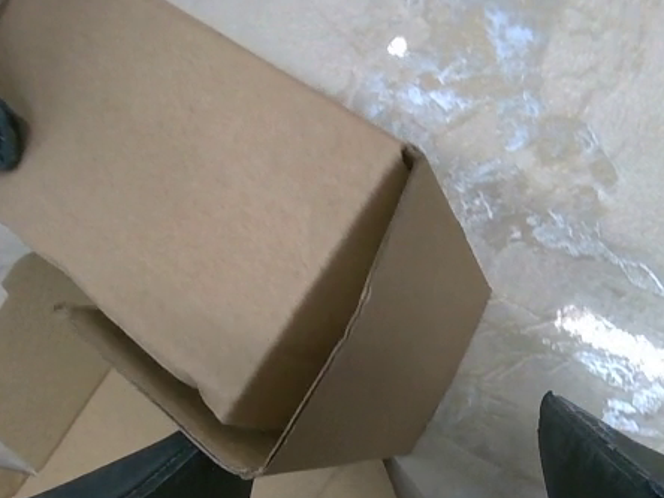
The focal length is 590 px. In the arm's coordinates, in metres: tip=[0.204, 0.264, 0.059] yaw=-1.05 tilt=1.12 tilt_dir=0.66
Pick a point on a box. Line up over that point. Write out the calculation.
Box: at (271, 257)
Spot straight below the gripper: (395, 408)
Error right in the picture ≈ -0.005 m
Error up in the picture ≈ 0.020 m
Picture right, in the arm's axes = (cos(yaw), sin(yaw)) = (cos(-1.05), sin(-1.05)) = (0.498, -0.867)
Picture up, in the arm's axes = (-sin(yaw), cos(yaw)) = (0.867, 0.498)
Move = error right * picture right + error up * picture up = -0.005 * (0.498, -0.867) + 0.020 * (0.867, 0.498) = (0.015, 0.014) m
Goal = tip + move = (0.204, 0.264) + (0.015, 0.014) = (0.219, 0.278) m
Distance to move = sqrt(0.015^2 + 0.014^2) = 0.021 m
Lined up before the move (within 0.02 m)? 0.021 >= 0.02, so no
